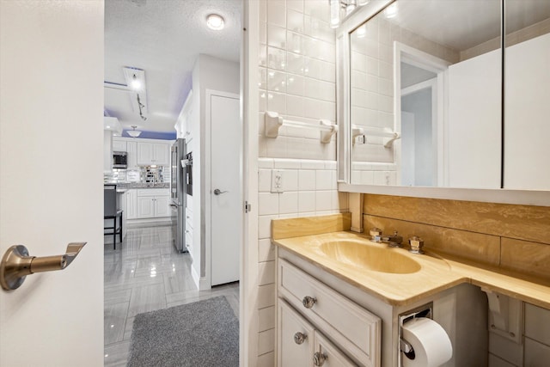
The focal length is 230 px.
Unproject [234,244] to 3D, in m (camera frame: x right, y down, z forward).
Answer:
(-0.48, 0.71, 2.71)

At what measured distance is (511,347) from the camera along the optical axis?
813 millimetres

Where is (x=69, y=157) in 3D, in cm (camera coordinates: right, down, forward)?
(-53, -7, 60)

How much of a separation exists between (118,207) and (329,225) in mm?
4112

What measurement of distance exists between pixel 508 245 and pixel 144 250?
14.1 ft

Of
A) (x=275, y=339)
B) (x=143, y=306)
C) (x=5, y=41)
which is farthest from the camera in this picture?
(x=143, y=306)

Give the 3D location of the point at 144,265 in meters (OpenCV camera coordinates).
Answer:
(-1.77, 1.11, 3.16)

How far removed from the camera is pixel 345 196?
146 centimetres

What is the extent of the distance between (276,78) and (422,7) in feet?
2.45

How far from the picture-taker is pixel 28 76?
16.8 inches

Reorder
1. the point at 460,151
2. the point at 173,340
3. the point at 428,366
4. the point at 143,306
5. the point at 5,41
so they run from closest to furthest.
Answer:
the point at 5,41, the point at 428,366, the point at 460,151, the point at 173,340, the point at 143,306

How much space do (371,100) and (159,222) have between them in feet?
21.3

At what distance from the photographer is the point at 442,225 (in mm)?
1020

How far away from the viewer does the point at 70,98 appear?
1.95 feet

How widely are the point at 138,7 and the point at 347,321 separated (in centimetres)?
256

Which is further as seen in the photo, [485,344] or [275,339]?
[275,339]

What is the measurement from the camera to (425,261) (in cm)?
89

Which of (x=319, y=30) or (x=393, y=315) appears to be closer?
(x=393, y=315)

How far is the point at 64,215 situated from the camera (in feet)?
1.89

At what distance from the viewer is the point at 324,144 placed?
139 cm

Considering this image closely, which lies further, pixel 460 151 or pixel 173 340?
pixel 173 340

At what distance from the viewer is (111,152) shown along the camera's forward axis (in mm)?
5512

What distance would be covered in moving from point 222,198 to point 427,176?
2.08m
